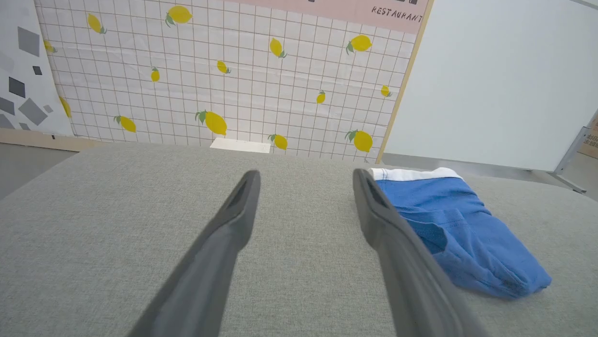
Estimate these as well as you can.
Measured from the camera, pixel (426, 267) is 2.6 in away.
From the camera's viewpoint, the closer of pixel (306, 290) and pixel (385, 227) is pixel (385, 227).
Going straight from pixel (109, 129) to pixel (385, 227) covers 45.1 in.
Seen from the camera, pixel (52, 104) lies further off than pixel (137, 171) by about 19.6 in.
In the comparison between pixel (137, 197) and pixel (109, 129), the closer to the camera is pixel (137, 197).
